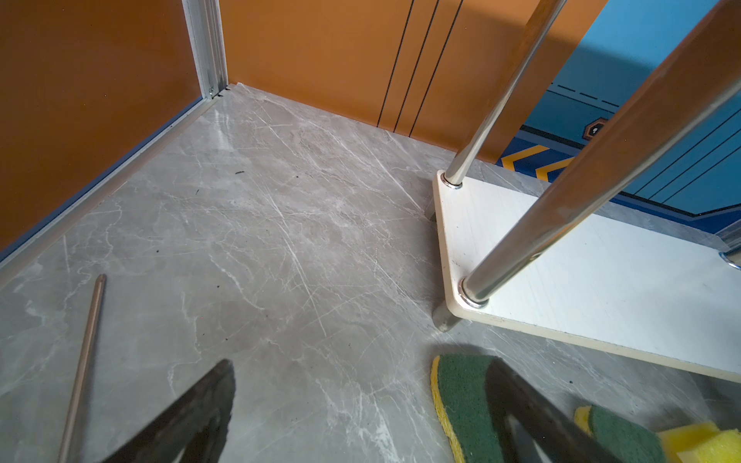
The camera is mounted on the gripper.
As the camera sees it, on which side, left or right, is the thin metal rod located at (82,369) free to be touched without a sideways swipe also catching the green sponge located at (461,400)? Return JSON.
Answer:
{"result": "left"}
To shift the view from the thin metal rod located at (82,369) toward the green sponge located at (461,400), should the camera pan right or left? Return JSON.
Answer:
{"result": "right"}
